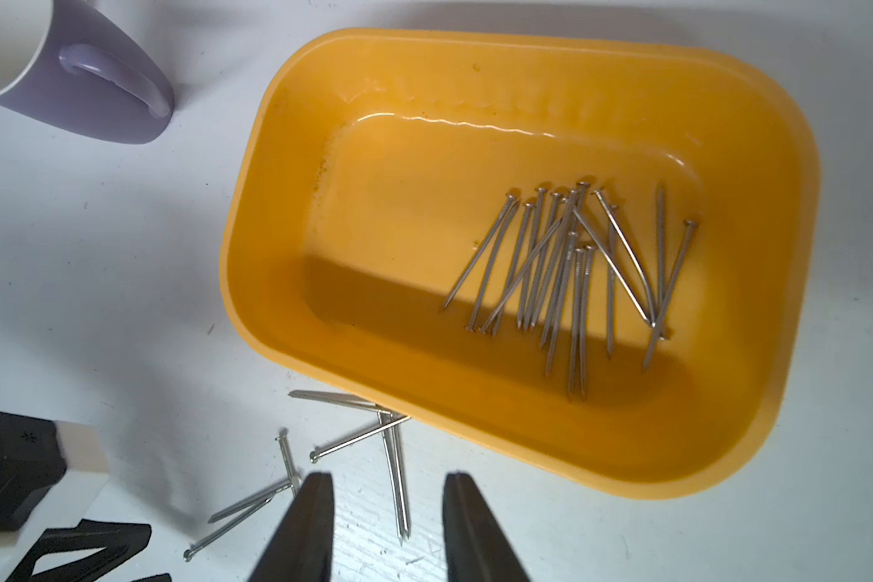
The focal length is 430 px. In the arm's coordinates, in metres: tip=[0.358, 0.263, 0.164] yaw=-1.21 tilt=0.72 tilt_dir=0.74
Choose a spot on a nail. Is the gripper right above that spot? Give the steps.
Nail: pixel (512, 198)
Where the gripper would land: (454, 423)
Gap right in the picture ≈ 0.026 m
Gap up in the picture ≈ 0.107 m
Picture right, in the arm's axes = (cos(yaw), sin(yaw)) = (cos(-1.21), sin(-1.21)) = (0.353, -0.936)
Picture up, in the arm's axes = (-sin(yaw), cos(yaw)) = (0.936, 0.353)
Move = gap right × picture right + gap up × picture up = 0.026 × (0.353, -0.936) + 0.107 × (0.936, 0.353) = (0.109, 0.013) m
New position = tip + move = (0.358, 0.263) + (0.109, 0.013) = (0.467, 0.276) m
Distance to move = √(0.109² + 0.013²) = 0.110 m
Lined up (within 0.02 m)? 0.110 ≥ 0.02, so no
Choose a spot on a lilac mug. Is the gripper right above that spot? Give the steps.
Lilac mug: pixel (52, 61)
Where the gripper would land: (454, 423)
Gap right in the picture ≈ -0.221 m
Gap up in the picture ≈ 0.177 m
Picture right, in the arm's axes = (cos(yaw), sin(yaw)) = (cos(-1.21), sin(-1.21)) = (0.353, -0.936)
Picture up, in the arm's axes = (-sin(yaw), cos(yaw)) = (0.936, 0.353)
Move = gap right × picture right + gap up × picture up = -0.221 × (0.353, -0.936) + 0.177 × (0.936, 0.353) = (0.088, 0.269) m
New position = tip + move = (0.358, 0.263) + (0.088, 0.269) = (0.446, 0.532) m
Distance to move = √(0.088² + 0.269²) = 0.283 m
Lined up (within 0.02 m)? 0.283 ≥ 0.02, so no
